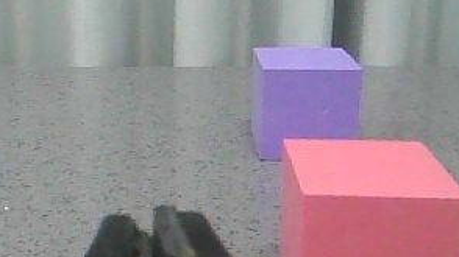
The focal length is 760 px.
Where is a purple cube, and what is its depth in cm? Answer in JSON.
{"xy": [306, 86], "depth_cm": 46.7}
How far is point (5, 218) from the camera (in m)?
0.403
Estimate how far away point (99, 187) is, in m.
0.440
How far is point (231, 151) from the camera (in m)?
0.495
